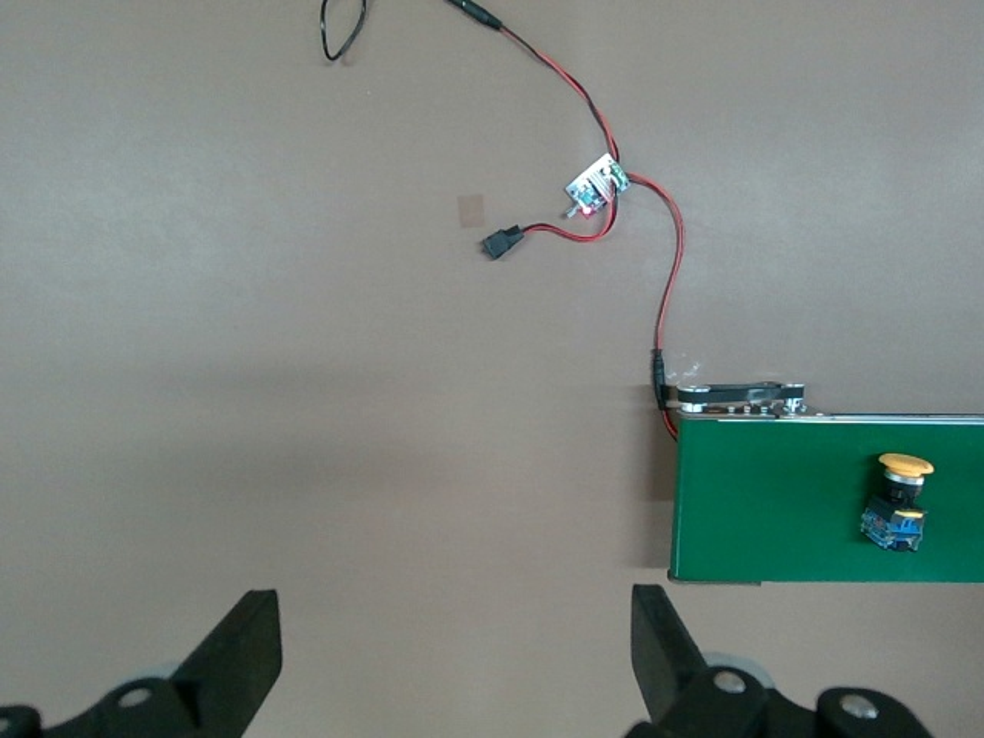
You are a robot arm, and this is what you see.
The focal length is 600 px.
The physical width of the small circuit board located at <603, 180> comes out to 34 mm.
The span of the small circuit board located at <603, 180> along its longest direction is 63 mm.
